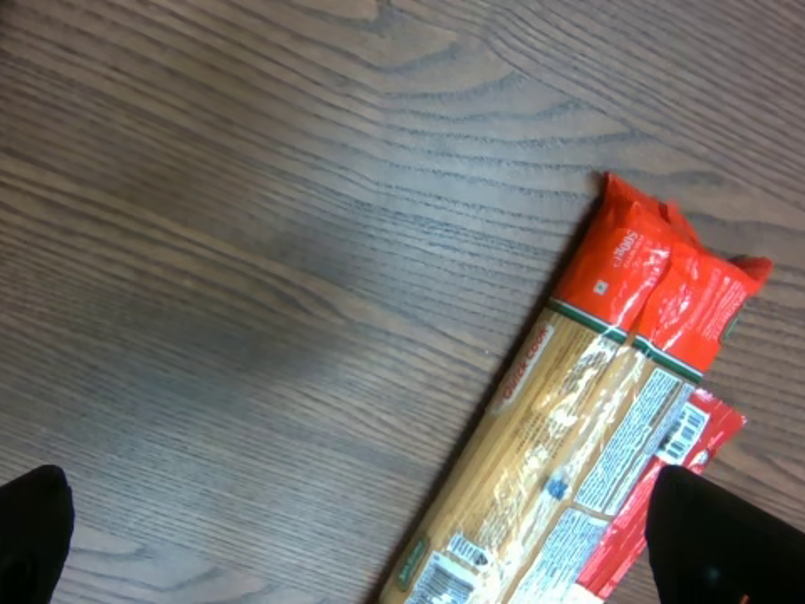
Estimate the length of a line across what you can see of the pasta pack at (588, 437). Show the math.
Actual span: about 8.2 cm
Edge pixels: (498, 387), (645, 468)
Span in the image = sqrt((645 - 498)^2 + (468 - 387)^2) = 168 px
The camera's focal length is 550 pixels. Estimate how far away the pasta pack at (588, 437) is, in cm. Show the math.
Distance from the camera = focal length * actual span / span in the image = 550 * 8.2 / 168 = 26.8 cm
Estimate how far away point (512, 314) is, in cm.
27.5
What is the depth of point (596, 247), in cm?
25.3
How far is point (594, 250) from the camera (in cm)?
25.3
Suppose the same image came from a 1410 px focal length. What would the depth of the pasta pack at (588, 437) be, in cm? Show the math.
Distance from the camera = focal length * actual span / span in the image = 1410 * 8.2 / 168 = 68.8 cm
